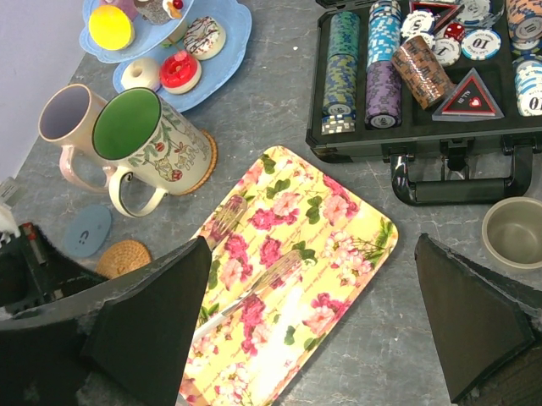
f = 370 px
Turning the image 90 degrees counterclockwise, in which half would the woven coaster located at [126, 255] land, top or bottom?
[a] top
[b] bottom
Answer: b
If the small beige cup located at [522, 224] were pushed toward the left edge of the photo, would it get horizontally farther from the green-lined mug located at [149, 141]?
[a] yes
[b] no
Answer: b
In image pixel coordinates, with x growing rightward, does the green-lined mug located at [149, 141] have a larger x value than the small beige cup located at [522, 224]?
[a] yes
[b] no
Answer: b
